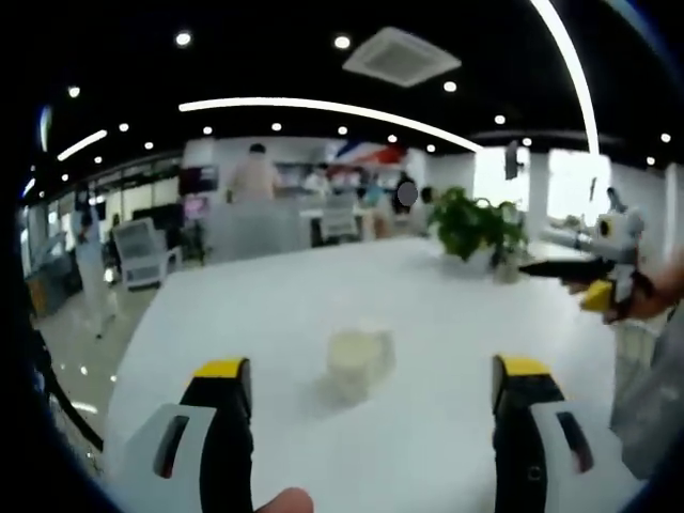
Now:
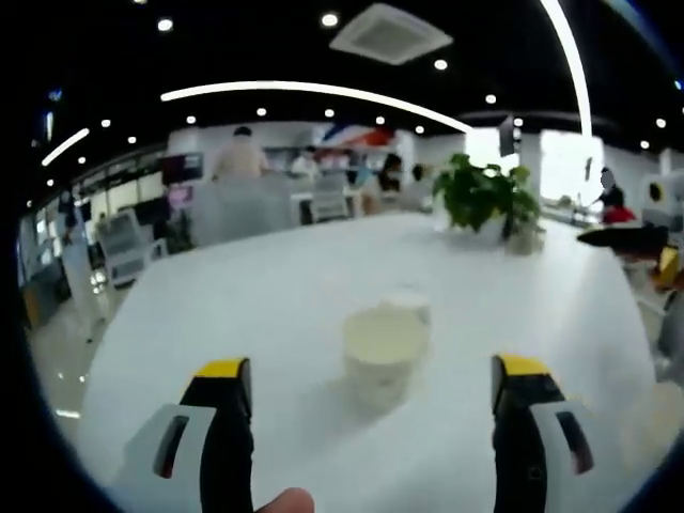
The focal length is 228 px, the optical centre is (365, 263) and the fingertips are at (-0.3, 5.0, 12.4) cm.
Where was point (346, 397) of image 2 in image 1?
[337, 400]
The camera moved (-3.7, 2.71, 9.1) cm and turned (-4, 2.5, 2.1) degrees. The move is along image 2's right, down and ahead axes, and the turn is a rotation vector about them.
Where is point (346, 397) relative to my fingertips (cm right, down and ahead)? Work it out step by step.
Same point in image 1: (337, 400)
Lens distortion: too large to triangulate
Depth ≈ 20.2 cm
Right of the camera ≈ -1.9 cm
Down from the camera ≈ 13.6 cm
Offset = (right, down, depth) - fingertips = (-1.9, 13.6, 20.2) - (-0.3, 5.0, 12.4) = (-1.6, 8.6, 7.8) cm
Between the fingers? no
